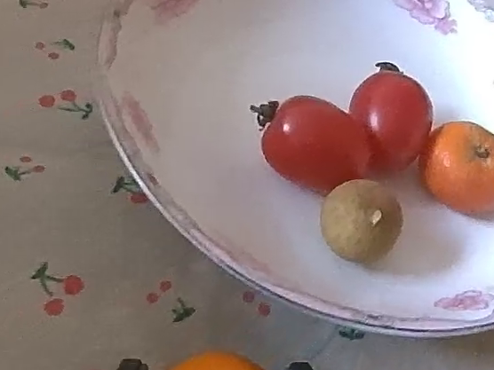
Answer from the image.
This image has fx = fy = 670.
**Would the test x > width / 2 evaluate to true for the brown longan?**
yes

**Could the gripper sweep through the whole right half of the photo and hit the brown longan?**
yes

